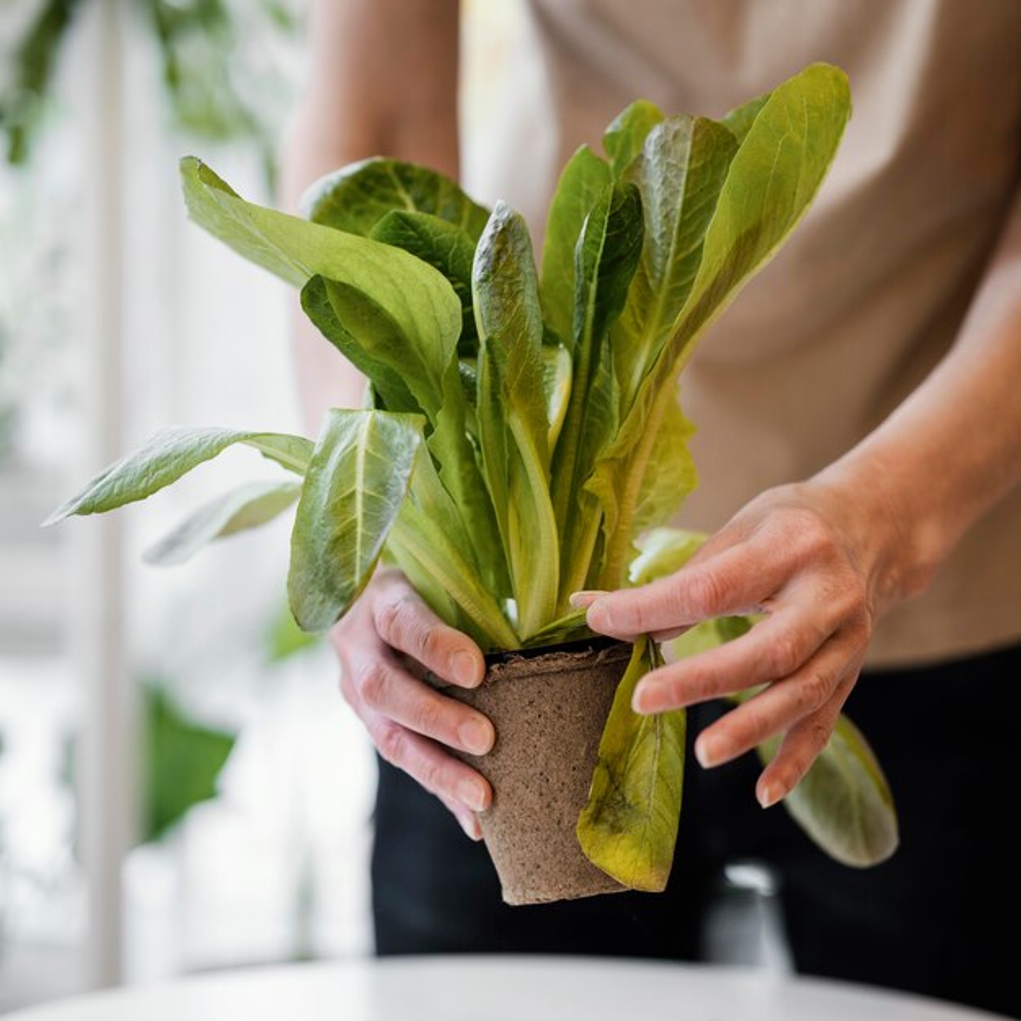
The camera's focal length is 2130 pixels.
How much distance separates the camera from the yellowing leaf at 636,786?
665 millimeters
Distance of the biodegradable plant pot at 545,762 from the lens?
688 millimeters
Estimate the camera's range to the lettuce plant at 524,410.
685 millimeters
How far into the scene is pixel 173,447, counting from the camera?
664 millimeters
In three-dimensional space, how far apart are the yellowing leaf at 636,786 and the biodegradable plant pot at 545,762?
37 millimeters
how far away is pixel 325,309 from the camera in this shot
683 millimeters
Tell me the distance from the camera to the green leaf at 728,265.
681 millimeters
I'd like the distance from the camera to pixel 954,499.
771 millimeters
